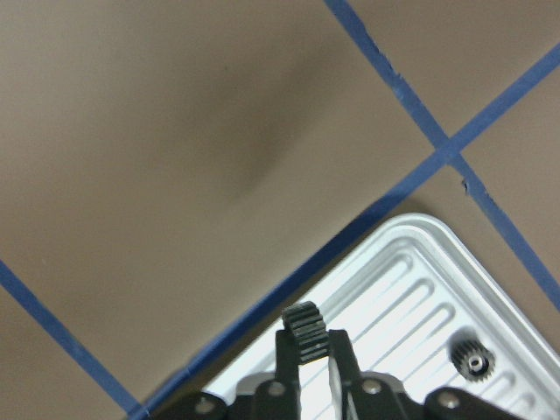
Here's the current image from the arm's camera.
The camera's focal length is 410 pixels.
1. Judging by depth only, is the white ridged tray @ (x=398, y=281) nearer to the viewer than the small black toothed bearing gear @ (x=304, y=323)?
No
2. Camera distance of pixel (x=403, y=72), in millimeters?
Maybe 228 mm.
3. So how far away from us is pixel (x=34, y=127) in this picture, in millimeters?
The camera is 224 mm from pixel (x=34, y=127).
